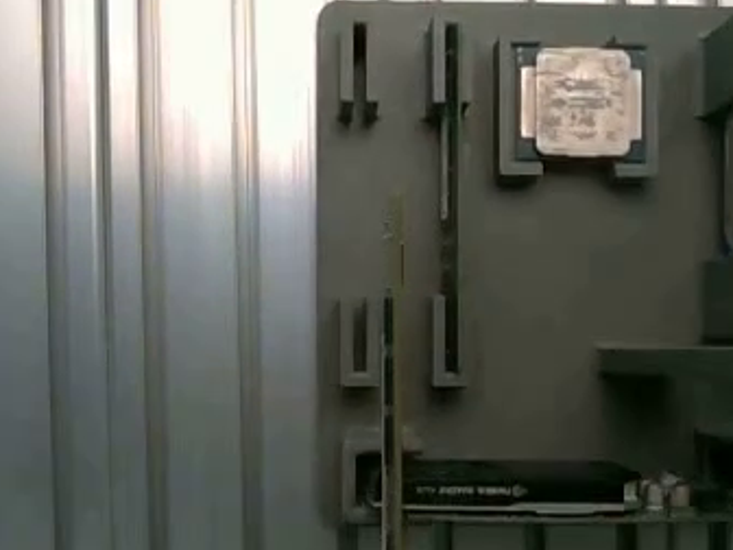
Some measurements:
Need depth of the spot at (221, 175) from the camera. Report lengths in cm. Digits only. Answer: 36.4
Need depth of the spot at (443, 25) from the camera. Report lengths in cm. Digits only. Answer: 34.3
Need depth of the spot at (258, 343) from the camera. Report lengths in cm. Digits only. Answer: 35.6
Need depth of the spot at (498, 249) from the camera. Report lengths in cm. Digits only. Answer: 35.9
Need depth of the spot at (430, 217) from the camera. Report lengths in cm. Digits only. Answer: 35.9
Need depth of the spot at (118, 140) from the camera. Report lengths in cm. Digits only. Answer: 36.3
